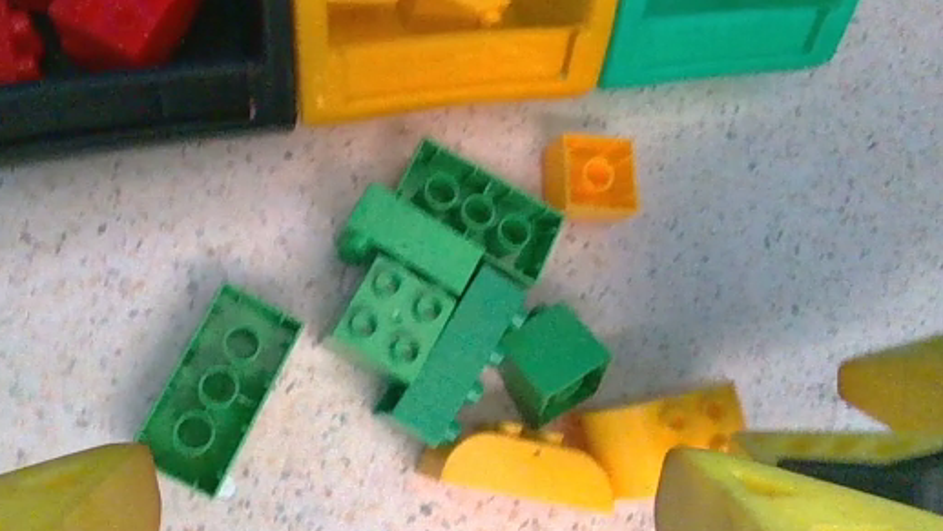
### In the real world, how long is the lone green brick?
approximately 0.064m

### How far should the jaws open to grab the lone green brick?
approximately 0.032m

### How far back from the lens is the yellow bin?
approximately 0.260m

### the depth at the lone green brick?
approximately 0.239m

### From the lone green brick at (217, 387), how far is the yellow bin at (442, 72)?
approximately 0.136m

